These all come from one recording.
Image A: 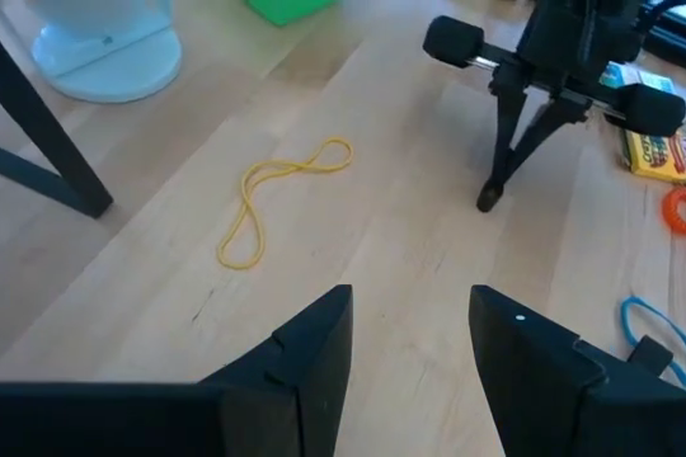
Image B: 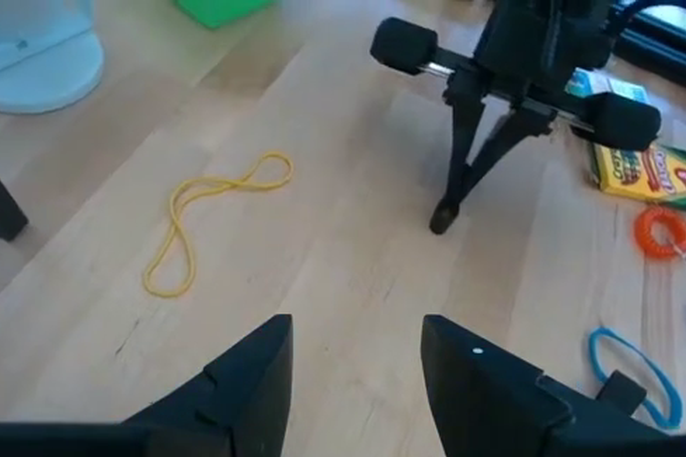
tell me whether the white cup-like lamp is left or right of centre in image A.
left

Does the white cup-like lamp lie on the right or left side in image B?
left

